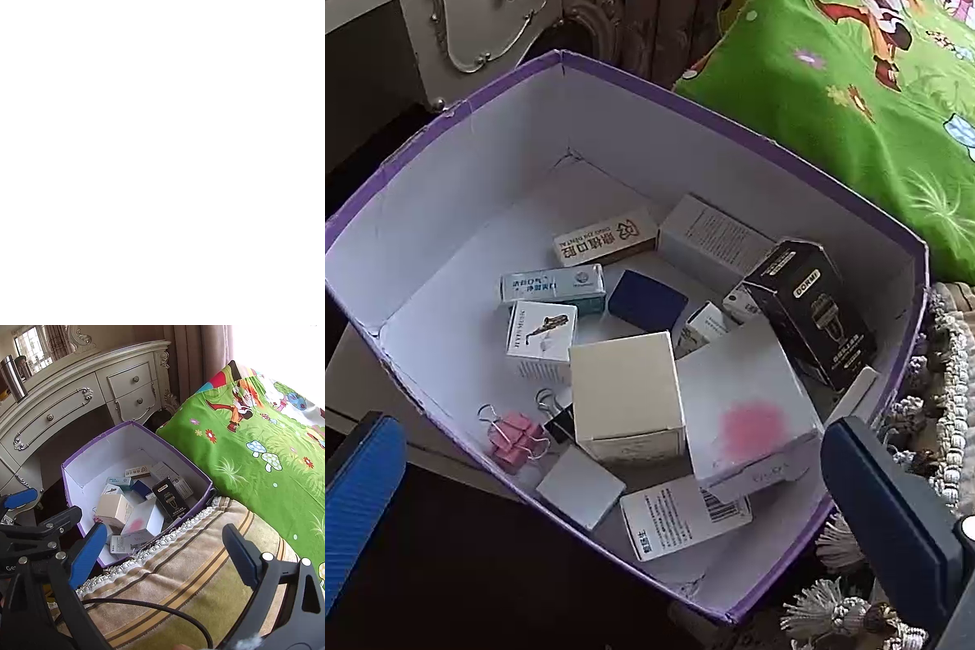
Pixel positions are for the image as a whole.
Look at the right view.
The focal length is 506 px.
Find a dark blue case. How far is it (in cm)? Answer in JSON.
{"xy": [647, 300], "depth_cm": 34.7}
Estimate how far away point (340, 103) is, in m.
0.91
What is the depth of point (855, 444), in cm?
8.7
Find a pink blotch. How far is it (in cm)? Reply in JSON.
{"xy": [748, 421], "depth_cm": 24.1}
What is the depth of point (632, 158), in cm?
39.6
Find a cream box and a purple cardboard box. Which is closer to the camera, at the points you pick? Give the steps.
Cream box: pixel (625, 396), depth ≈ 23.3 cm
Purple cardboard box: pixel (424, 196), depth ≈ 33.2 cm
Compare the depths: 23.3 < 33.2
Answer: cream box
